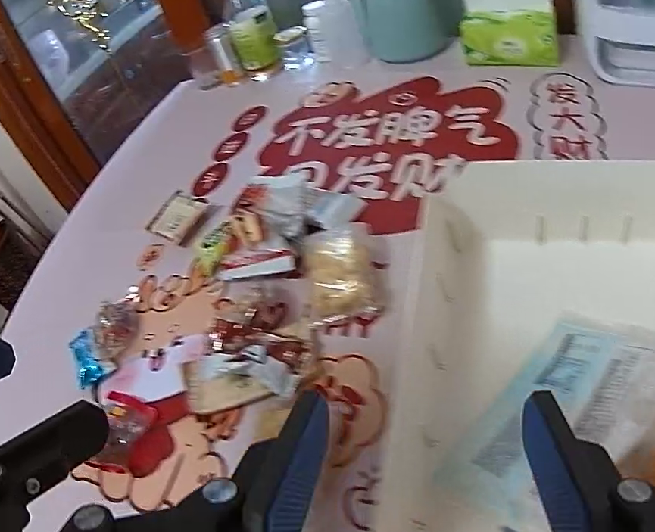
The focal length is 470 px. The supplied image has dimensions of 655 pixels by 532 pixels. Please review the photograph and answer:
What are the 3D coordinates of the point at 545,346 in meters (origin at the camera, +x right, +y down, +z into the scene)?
(0.146, 0.055, 0.284)

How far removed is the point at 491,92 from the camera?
52.9 cm

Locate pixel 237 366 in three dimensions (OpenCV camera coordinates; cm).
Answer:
(-7.1, 7.6, 34.6)

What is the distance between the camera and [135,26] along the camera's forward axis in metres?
1.617

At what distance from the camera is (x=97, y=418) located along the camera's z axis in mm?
139

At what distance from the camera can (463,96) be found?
0.539 metres

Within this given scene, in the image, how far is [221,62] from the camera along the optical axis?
756mm

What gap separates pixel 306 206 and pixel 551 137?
0.272 metres

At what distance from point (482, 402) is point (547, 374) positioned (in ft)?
0.173

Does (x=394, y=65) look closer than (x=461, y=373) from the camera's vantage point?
No

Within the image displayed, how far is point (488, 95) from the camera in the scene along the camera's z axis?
52.5 cm

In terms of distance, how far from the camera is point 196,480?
1.110 ft

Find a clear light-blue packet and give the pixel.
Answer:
(575, 388)

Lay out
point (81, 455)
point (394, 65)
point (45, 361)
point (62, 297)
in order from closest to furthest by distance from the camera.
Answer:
point (81, 455) < point (45, 361) < point (62, 297) < point (394, 65)

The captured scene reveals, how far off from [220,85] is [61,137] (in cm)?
74.5

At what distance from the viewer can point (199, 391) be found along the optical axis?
0.372 m

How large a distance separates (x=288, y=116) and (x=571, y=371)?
51.6cm

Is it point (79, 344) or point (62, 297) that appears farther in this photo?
point (62, 297)
